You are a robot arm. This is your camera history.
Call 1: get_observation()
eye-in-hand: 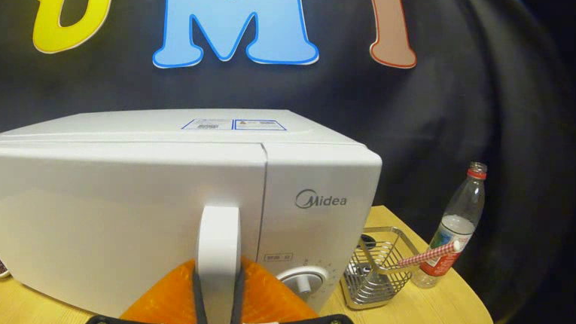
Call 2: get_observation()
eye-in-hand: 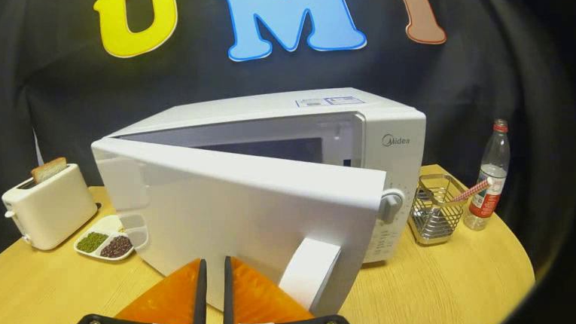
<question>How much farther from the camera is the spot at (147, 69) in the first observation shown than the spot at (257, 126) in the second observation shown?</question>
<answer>18.5 cm</answer>
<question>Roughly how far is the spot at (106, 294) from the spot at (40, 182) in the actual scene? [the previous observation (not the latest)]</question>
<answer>approximately 12.8 cm</answer>
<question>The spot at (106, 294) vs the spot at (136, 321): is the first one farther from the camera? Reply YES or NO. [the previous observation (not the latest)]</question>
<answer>YES</answer>
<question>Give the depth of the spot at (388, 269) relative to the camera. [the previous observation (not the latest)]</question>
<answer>approximately 24.2 cm</answer>
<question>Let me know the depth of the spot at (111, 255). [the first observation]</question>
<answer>approximately 12.4 cm</answer>
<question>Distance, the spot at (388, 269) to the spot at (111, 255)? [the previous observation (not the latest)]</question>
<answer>approximately 27.3 cm</answer>
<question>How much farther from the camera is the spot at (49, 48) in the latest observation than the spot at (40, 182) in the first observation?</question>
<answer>36.7 cm</answer>
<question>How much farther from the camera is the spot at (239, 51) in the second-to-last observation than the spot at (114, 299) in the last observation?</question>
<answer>19.6 cm</answer>
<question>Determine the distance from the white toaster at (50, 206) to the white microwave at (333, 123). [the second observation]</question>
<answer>approximately 57.2 cm</answer>
